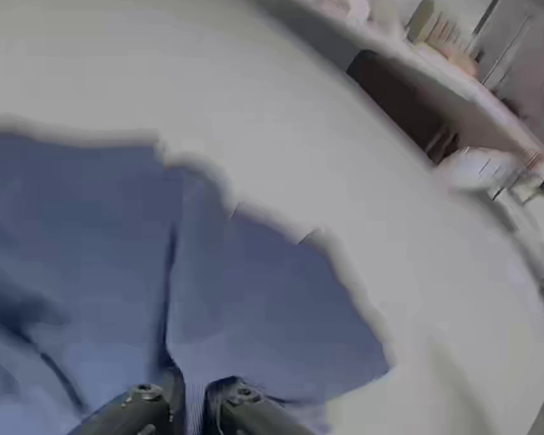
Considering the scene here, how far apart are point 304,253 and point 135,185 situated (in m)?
0.16

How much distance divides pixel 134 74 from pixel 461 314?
1.644ft

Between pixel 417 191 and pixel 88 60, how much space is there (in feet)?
1.74

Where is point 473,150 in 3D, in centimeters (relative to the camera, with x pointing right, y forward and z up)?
(105.8, 170.4, 34.2)

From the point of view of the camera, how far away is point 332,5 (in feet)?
8.19

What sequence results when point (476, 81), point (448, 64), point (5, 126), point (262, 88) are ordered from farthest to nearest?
point (476, 81) → point (448, 64) → point (262, 88) → point (5, 126)

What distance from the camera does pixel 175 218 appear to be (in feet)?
0.82

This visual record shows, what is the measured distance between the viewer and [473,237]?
58.5 centimetres

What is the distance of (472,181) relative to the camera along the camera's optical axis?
2097mm

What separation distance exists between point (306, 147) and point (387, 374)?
0.31 metres

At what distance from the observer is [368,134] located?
638mm

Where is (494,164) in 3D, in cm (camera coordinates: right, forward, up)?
(146.8, 210.3, 33.7)

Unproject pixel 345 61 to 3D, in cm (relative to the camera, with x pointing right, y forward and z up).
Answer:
(43.7, 190.9, 87.0)

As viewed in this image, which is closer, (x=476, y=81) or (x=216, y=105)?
(x=216, y=105)

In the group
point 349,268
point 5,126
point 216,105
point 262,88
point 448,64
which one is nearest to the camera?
point 5,126

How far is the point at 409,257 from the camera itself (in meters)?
0.42

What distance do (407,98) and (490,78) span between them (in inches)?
219.69

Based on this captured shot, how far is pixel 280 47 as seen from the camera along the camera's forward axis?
2.600 ft

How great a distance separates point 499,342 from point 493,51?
6553 mm

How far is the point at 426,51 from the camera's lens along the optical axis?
383.2cm

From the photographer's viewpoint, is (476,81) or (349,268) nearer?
(349,268)

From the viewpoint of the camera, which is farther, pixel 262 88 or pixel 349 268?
pixel 262 88

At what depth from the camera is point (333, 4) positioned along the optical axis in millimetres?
2528
